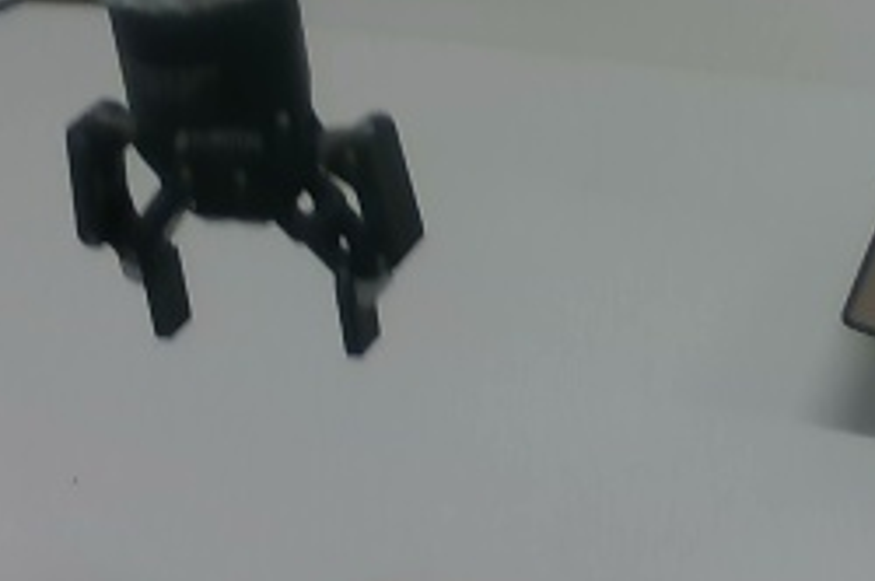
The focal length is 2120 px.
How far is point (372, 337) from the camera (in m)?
0.884
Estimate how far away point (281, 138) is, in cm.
84.9
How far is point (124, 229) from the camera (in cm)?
90.6
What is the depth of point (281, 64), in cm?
83.6
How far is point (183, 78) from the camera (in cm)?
82.1
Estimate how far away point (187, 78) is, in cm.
82.1
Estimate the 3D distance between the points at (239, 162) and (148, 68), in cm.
5.6
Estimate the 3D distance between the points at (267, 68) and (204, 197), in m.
0.076
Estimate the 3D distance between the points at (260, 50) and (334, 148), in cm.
5.2
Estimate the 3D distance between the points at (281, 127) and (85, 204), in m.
0.108
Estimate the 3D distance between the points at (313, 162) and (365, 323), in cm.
7.5
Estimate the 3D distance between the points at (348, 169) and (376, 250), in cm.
3.6
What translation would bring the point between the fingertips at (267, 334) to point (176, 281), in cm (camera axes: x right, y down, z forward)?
-4.1, -2.2, 1.0
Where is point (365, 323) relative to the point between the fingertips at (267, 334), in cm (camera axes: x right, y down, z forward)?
4.5, -0.7, -3.1
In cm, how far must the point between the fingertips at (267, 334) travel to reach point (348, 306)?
5.5
